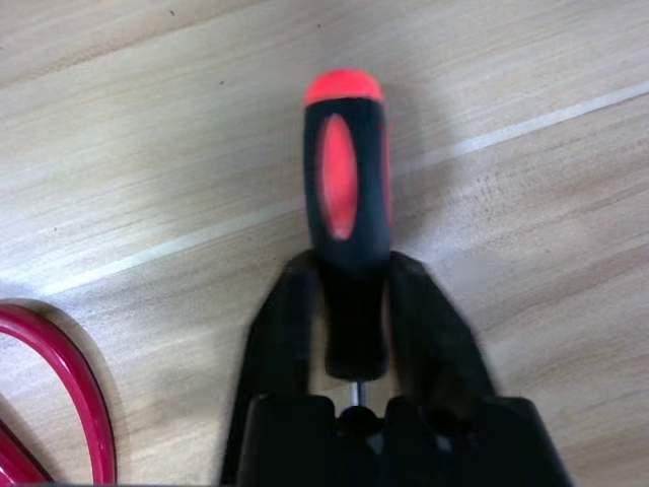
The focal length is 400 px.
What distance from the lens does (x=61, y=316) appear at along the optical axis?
0.405ft

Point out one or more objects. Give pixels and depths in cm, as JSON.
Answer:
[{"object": "screwdriver", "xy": [347, 183], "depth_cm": 9.9}]

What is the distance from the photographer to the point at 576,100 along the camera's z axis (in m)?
0.118

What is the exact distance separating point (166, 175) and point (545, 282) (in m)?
0.119

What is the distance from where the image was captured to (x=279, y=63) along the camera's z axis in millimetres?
122

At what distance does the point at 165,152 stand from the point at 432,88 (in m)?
0.084

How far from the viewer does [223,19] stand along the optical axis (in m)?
0.123

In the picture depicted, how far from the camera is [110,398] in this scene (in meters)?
0.123

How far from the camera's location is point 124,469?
122mm

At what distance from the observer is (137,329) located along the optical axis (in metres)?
0.123

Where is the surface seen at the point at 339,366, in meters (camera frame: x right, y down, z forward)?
(0.005, 0.034, 0.108)

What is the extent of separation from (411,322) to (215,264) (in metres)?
0.063

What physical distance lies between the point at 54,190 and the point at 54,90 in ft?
0.102

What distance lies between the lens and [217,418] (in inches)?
4.77

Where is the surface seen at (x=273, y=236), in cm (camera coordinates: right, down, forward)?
(-1.5, -0.2, 12.2)
